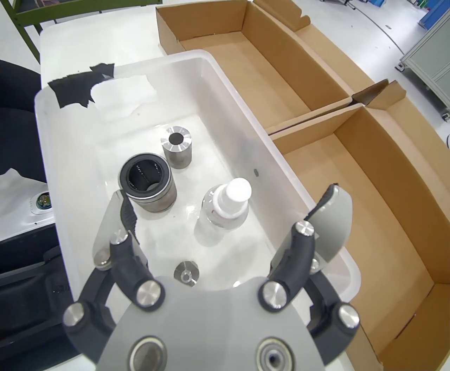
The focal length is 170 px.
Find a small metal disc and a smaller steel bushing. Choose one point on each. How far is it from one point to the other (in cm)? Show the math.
Small metal disc: at (185, 274), depth ≈ 15.8 cm
Smaller steel bushing: at (177, 148), depth ≈ 20.5 cm
Offset across the image ≈ 13.0 cm
Depth offset = 20.5 − 15.8 = 4.7 cm
Straight-line distance = √(offset across the image² + depth offset²) = √(13.0² + 4.7²) = 13.8 cm
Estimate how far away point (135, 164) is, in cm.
17.5
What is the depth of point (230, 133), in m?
0.221
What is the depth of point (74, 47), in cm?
32.0
